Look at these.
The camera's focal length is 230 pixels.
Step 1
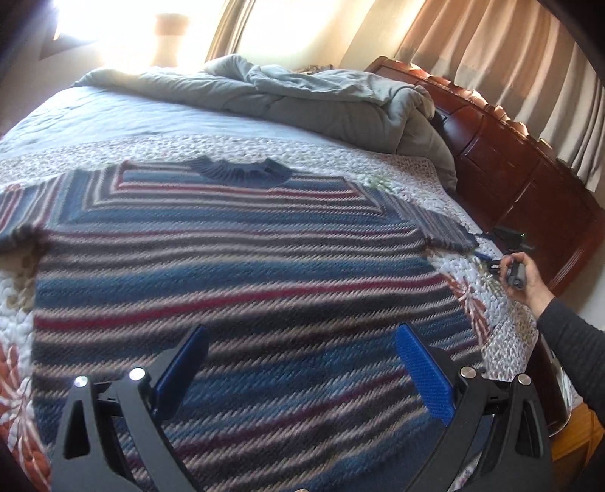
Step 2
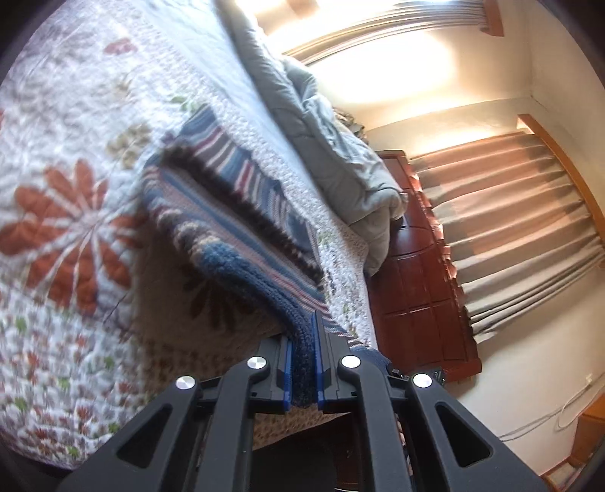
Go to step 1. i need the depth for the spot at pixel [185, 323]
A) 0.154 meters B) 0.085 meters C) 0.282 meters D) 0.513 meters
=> A
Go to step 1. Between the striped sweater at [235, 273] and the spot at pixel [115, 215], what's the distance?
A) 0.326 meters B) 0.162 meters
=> B
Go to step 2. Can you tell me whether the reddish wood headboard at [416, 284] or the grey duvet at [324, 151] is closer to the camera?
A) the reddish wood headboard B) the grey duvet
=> B
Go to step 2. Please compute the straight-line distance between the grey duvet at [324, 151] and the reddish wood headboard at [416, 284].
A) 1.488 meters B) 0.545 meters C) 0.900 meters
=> C
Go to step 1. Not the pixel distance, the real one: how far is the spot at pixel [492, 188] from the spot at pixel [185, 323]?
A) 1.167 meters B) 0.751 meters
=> A
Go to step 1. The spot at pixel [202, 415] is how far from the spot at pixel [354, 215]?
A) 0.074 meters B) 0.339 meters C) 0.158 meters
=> B
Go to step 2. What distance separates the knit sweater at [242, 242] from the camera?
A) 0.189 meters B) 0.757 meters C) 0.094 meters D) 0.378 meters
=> D
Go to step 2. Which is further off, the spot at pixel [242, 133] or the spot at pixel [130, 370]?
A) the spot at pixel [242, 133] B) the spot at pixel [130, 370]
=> A
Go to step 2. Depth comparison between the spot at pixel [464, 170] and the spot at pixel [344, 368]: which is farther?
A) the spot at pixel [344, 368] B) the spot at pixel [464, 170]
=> B
